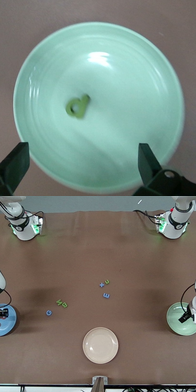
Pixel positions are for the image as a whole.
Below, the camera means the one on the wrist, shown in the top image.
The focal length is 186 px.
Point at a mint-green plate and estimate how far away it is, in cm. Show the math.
Pixel: (141, 86)
Endpoints: (13, 108), (184, 108)
Size in the image = 184 - 13 = 171 px
Physical size ≈ 19.7 cm
Distance from the camera = focal length * physical size / size in the image = 186 * 19.7 / 171 = 21.4 cm
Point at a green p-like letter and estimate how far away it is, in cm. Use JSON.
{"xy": [77, 106], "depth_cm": 23.5}
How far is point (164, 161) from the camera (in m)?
0.207
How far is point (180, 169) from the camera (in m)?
0.230
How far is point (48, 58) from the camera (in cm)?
22.8
